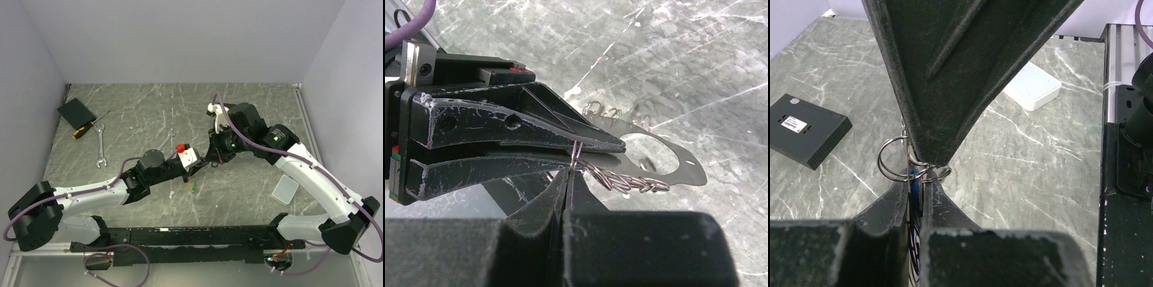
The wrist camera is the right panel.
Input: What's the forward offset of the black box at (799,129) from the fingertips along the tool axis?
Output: It's 207mm.
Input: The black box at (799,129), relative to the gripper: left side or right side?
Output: Left, I think.
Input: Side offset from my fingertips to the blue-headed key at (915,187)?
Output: Looks like 1mm to the left.
